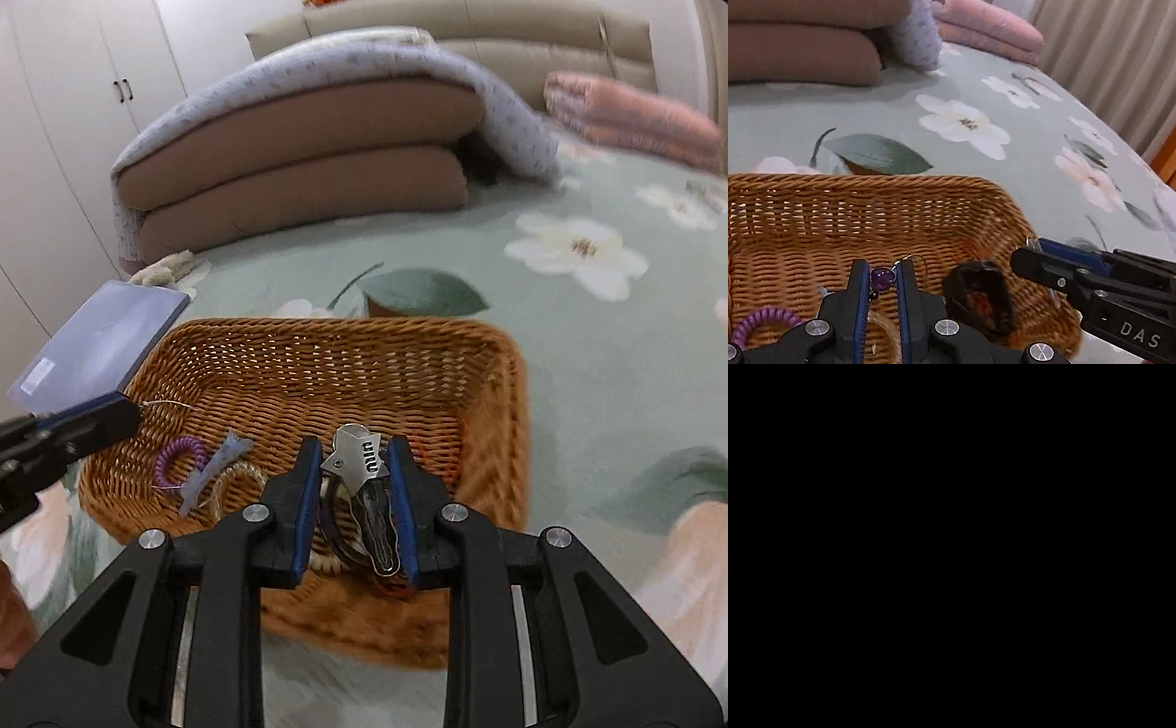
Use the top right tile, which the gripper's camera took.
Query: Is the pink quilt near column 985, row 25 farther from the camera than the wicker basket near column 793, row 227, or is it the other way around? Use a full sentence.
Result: Ranking the pink quilt near column 985, row 25 and the wicker basket near column 793, row 227 by depth, the farther comes out as the pink quilt.
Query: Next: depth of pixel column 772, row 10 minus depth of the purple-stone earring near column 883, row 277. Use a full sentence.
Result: Relative to the camera, pixel column 772, row 10 is deeper than the purple-stone earring near column 883, row 277 by 23.6 cm.
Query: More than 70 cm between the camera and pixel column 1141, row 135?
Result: Yes.
